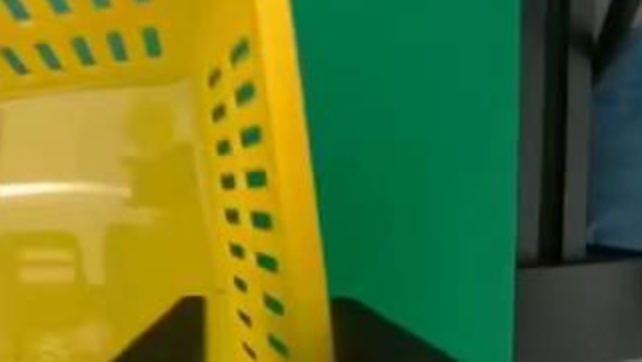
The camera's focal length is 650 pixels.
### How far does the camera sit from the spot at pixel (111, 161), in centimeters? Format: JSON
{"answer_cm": 15.3}

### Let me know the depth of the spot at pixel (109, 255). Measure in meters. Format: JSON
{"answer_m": 0.152}

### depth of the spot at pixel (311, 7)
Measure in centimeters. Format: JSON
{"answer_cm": 16.0}

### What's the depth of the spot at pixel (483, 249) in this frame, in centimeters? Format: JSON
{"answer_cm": 17.1}

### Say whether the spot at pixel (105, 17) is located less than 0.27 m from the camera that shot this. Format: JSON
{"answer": true}

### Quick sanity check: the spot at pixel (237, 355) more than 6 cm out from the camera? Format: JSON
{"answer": true}

